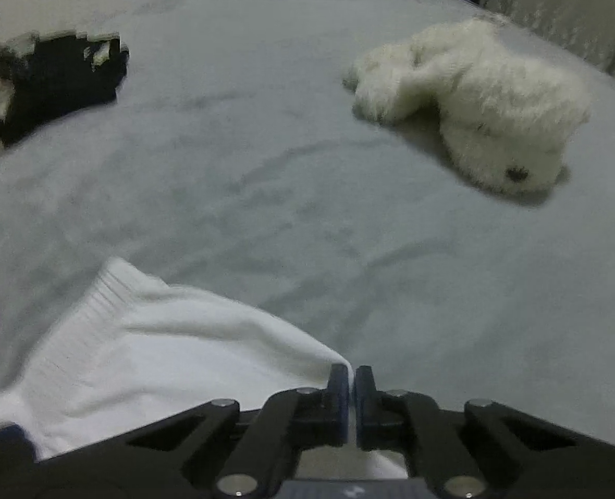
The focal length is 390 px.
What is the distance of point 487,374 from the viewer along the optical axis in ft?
0.60

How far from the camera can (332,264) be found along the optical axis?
229mm

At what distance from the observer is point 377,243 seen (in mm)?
244

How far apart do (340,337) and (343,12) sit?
0.75 metres

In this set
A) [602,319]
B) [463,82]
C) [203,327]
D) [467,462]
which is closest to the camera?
[467,462]

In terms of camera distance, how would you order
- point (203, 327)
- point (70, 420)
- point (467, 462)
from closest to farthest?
point (467, 462), point (70, 420), point (203, 327)

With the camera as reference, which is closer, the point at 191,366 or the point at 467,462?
the point at 467,462

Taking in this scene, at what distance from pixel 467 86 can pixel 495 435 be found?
28.2 centimetres

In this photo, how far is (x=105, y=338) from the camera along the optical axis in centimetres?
17.4

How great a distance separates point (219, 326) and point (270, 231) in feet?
0.28

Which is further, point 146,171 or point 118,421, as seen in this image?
point 146,171

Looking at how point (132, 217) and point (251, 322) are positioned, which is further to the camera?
point (132, 217)

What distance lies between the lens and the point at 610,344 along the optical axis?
0.639 feet

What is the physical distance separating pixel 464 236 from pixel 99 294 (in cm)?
23.4

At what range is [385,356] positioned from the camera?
0.19 m

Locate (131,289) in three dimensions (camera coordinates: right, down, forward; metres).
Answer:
(-0.094, 0.020, 0.192)

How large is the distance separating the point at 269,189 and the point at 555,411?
0.23 meters

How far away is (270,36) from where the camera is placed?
541 mm

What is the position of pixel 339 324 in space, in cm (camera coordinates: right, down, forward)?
(1.7, 3.9, 20.1)

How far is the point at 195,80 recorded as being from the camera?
409 millimetres

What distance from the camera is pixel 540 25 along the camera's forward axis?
1486mm

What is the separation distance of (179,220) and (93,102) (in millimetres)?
245

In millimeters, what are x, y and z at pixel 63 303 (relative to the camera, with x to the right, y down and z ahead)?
(-148, 29, 198)
